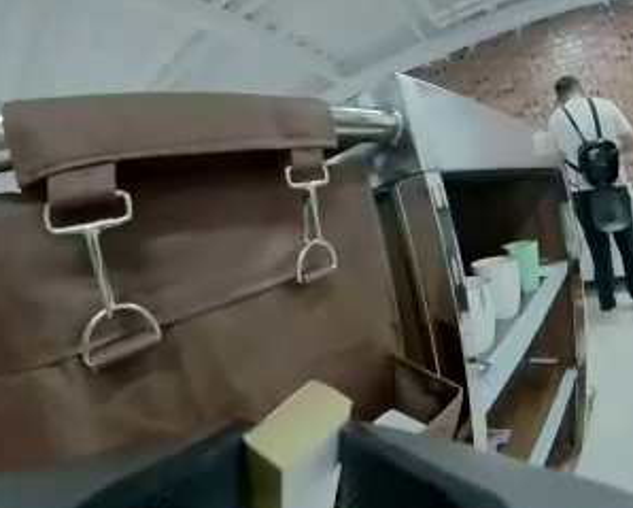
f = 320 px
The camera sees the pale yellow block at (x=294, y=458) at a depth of nine centimetres.
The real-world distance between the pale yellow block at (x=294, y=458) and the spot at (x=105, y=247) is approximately ten centimetres.
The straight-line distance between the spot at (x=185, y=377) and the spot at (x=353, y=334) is eleven centimetres.
